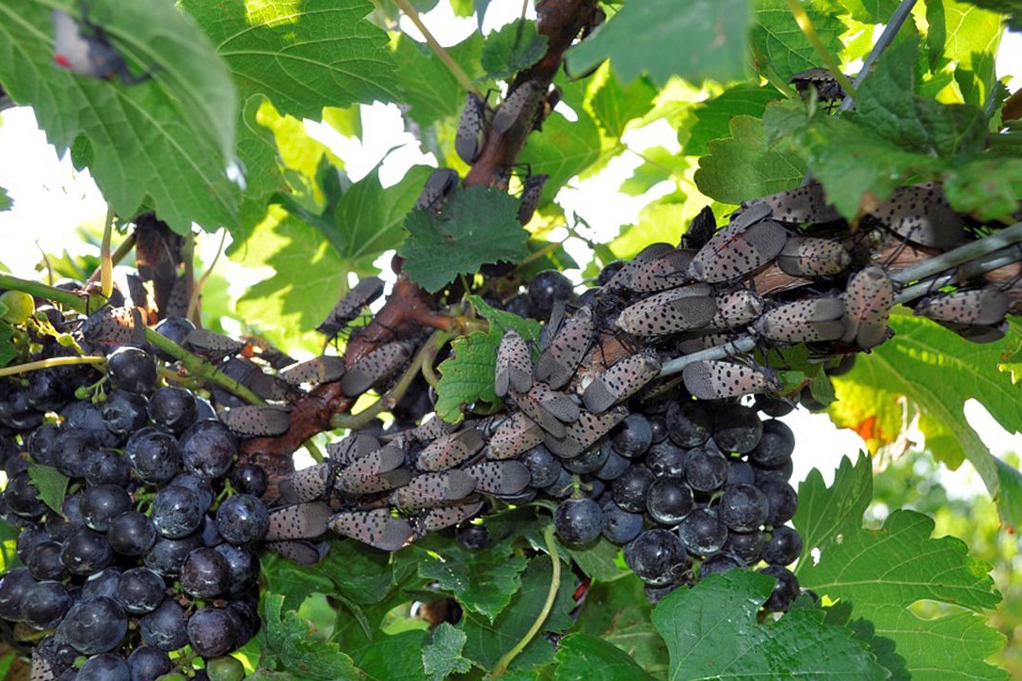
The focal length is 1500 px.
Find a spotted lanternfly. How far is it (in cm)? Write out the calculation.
Location: (670, 311)
Edges: (615, 324), (716, 300)
Size in pixels = sqrt((716 - 615)^2 + (324 - 300)^2) = 104 px
Actual size: about 2.2 cm
Depth = focal length * actual size / size in pixels = 1500 * 2.2 / 104 = 31.7 cm
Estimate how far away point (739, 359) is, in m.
0.321
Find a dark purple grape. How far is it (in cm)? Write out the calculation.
Location: (94, 625)
Edges: (59, 635), (125, 618)
Size in pixels = sqrt((125 - 59)^2 + (635 - 618)^2) = 68 px
Actual size: about 1.6 cm
Depth = focal length * actual size / size in pixels = 1500 * 1.6 / 68 = 35.3 cm
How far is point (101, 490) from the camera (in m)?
0.354
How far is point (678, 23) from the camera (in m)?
0.263
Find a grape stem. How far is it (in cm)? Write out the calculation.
Location: (543, 609)
Edges: (496, 677), (554, 529)
Size in pixels = sqrt((554 - 496)^2 + (677 - 529)^2) = 159 px
Actual size: about 3.9 cm
Depth = focal length * actual size / size in pixels = 1500 * 3.9 / 159 = 36.8 cm
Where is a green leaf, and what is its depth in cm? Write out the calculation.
Location: (462, 237)
Edges: (404, 263), (517, 213)
Size in pixels = sqrt((517 - 404)^2 + (263 - 213)^2) = 124 px
Actual size: about 3.2 cm
Depth = focal length * actual size / size in pixels = 1500 * 3.2 / 124 = 38.7 cm
